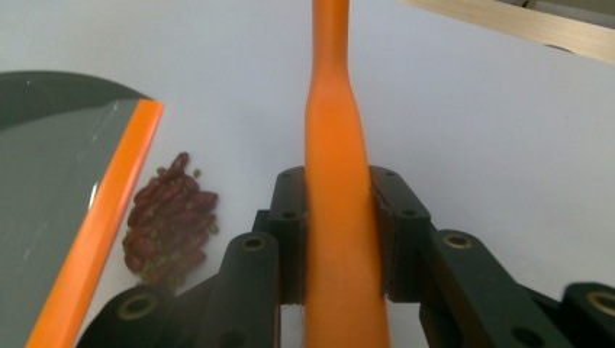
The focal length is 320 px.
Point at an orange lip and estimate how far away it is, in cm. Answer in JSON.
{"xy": [102, 218], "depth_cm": 18.3}
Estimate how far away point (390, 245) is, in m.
0.08
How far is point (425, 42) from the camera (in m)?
0.28
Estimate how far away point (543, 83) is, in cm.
23.8
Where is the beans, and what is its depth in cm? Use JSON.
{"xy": [170, 218], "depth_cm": 17.7}
